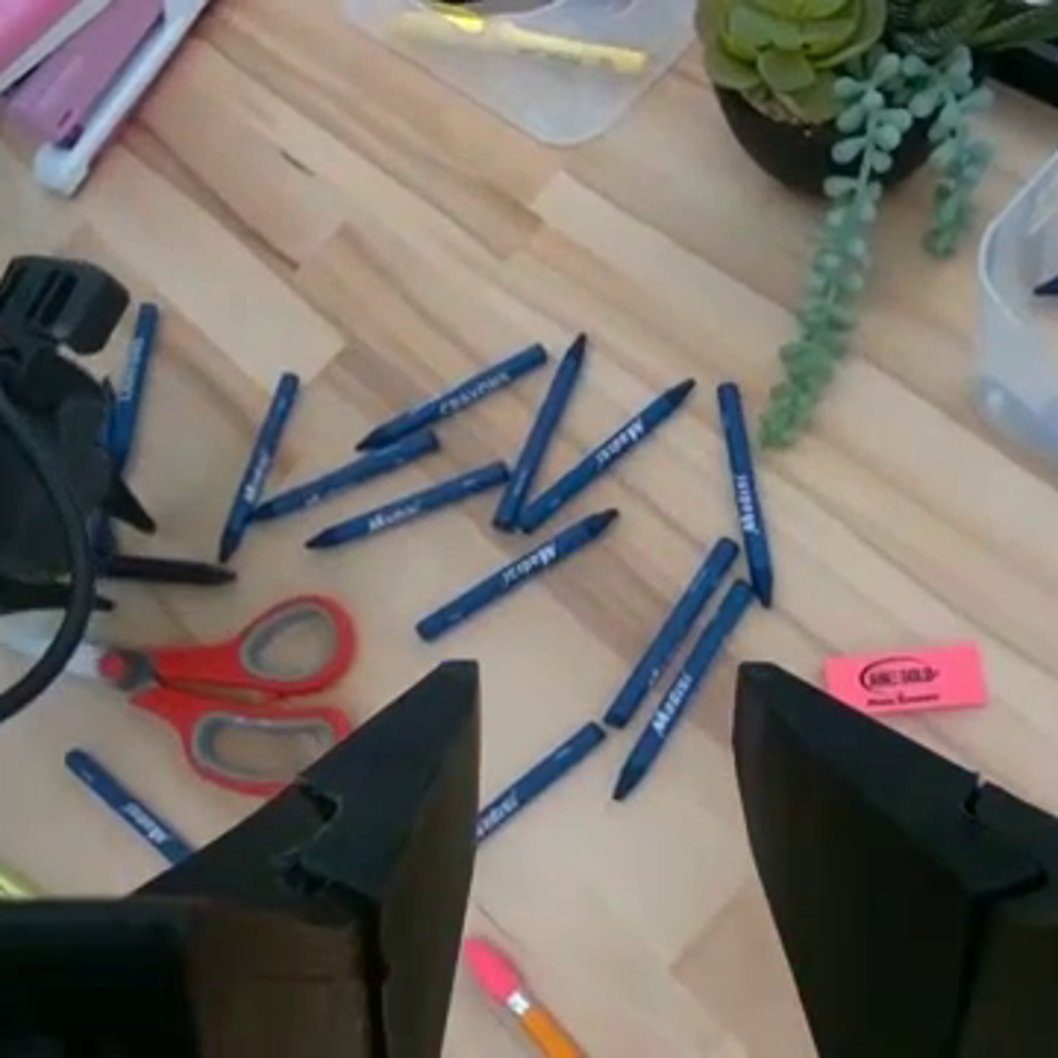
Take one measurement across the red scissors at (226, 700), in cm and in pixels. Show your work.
True span: about 6.2 cm
Edges: (212, 643), (251, 794)
Span in pixels = sqrt((251 - 212)^2 + (794 - 643)^2) = 156 px
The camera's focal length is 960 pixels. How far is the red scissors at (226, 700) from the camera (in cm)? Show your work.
Depth = focal length * true span / span in pixels = 960 * 6.2 / 156 = 38.2 cm
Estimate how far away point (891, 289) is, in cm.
36.4
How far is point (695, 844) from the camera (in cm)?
31.7
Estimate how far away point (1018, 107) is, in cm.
37.5
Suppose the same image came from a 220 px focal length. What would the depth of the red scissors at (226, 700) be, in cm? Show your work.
Depth = focal length * true span / span in pixels = 220 * 6.2 / 156 = 8.7 cm
